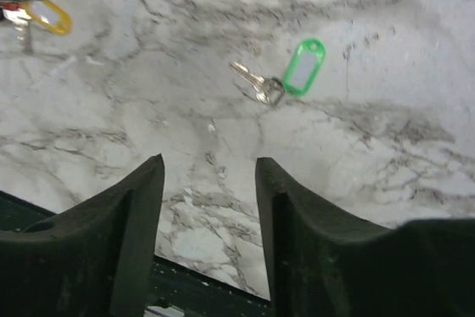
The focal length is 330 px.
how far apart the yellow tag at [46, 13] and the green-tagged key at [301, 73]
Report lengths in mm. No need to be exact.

I get 241 millimetres.

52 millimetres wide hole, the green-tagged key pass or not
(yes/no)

Yes.

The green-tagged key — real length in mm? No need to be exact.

It measures roughly 49 millimetres.

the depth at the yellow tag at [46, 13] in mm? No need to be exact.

Estimated at 308 millimetres.

